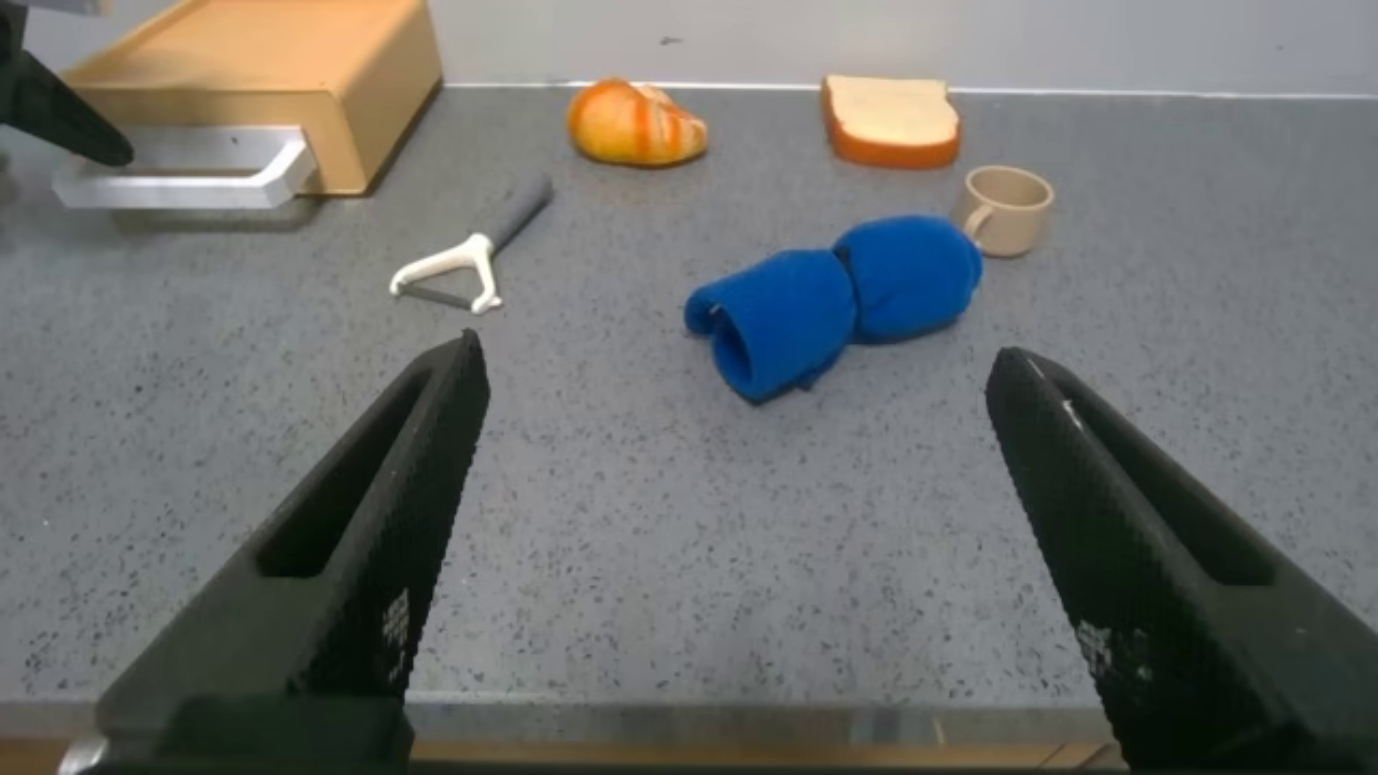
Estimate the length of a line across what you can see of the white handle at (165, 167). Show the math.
Physical size ≈ 15.5 cm
Opposite edges: (61, 167), (315, 167)
Apparent size = 315 - 61 = 254 px
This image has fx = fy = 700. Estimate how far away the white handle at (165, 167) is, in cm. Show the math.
Distance = focal length × physical size / apparent size = 700 × 15.5 / 254 = 42.7 cm
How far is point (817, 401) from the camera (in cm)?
35.1
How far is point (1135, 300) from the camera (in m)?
0.407
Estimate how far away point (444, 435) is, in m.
0.103
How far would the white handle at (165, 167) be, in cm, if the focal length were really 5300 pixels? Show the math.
Distance = focal length × physical size / apparent size = 5300 × 15.5 / 254 = 323.4 cm
